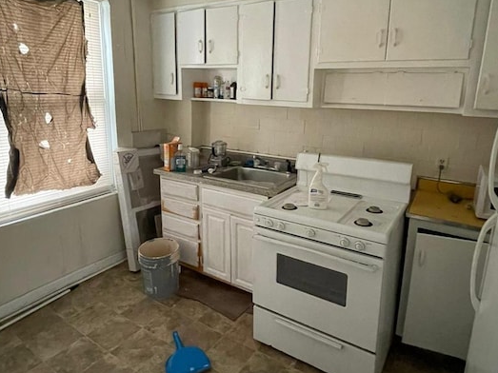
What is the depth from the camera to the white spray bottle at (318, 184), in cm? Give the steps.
Opposite edges: (319, 160), (319, 209)
Physical size across the line of sight: about 30.8 cm
Size in pixels = 209 - 160 = 49 px
Focal length: about 320 px
Depth = focal length * physical size / size in pixels = 320 * 30.8 / 49 = 201.1 cm
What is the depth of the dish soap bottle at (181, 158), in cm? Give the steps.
Opposite edges: (181, 143), (179, 172)
Physical size across the line of sight: about 27.0 cm
Size in pixels = sqrt((181 - 179)^2 + (172 - 143)^2) = 29 px
Depth = focal length * physical size / size in pixels = 320 * 27.0 / 29 = 297.9 cm
